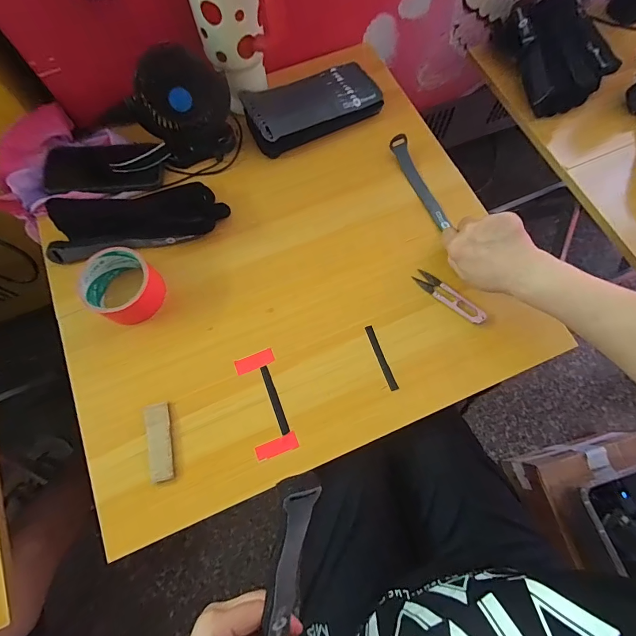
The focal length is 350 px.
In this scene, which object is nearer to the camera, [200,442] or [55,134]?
[200,442]

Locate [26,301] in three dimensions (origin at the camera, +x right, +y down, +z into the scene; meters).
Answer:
(-0.597, -0.034, 0.725)

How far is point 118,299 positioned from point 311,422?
0.992ft

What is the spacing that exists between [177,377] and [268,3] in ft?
1.50

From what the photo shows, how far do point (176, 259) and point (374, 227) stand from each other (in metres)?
0.28

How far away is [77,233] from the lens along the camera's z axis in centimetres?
47.6

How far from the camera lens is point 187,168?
0.54 meters

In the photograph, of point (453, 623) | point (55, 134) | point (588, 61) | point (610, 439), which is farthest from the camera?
point (610, 439)

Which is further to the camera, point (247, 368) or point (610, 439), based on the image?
point (610, 439)

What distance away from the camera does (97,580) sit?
792mm

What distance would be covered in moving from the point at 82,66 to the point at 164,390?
0.49 meters

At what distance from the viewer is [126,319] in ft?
1.50

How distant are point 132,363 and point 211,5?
443 mm

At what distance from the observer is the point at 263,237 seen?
20.07 inches

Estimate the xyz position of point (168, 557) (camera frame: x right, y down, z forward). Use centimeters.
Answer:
(-36.5, 58.3, 86.3)

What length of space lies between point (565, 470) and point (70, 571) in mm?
1082

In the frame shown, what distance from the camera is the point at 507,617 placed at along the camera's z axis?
10.42 inches

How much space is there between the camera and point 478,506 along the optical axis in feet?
1.40

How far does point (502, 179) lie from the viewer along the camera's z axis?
1189mm

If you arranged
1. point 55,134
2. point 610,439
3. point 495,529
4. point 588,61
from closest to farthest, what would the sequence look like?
point 495,529
point 55,134
point 588,61
point 610,439

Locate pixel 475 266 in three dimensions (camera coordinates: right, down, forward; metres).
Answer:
(0.183, -0.059, 0.411)

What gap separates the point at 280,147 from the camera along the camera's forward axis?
1.736 feet

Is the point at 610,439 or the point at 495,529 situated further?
the point at 610,439
